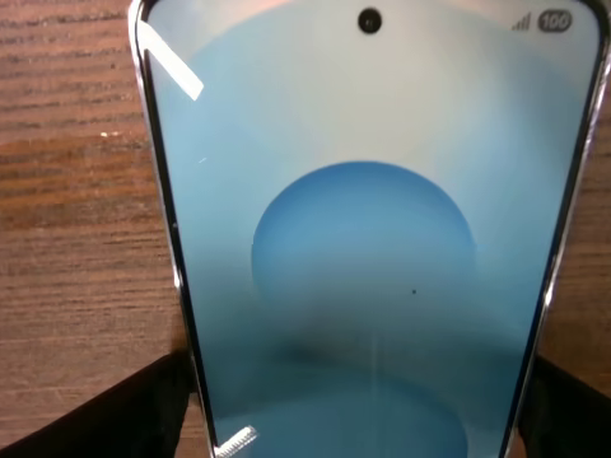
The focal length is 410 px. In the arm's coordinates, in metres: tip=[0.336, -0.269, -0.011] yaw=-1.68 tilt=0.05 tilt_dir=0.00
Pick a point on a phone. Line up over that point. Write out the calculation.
Phone: at (371, 126)
Where the gripper would land: (351, 375)
Gap right in the image: about 0.002 m
Gap up in the image: about 0.058 m
Image right, in the arm's axes = (cos(yaw), sin(yaw)) = (cos(-1.68), sin(-1.68)) = (-0.109, -0.994)
Image up, in the arm's axes = (-sin(yaw), cos(yaw)) = (0.994, -0.109)
Move = gap right * image right + gap up * image up = 0.002 * (-0.109, -0.994) + 0.058 * (0.994, -0.109) = (0.057, -0.008) m
New position = tip + move = (0.336, -0.269) + (0.057, -0.008) = (0.393, -0.277) m
Distance to move = sqrt(0.057^2 + (-0.008)^2) = 0.058 m
Lined up before moving (within 0.02 m)? 0.058 >= 0.02, so no
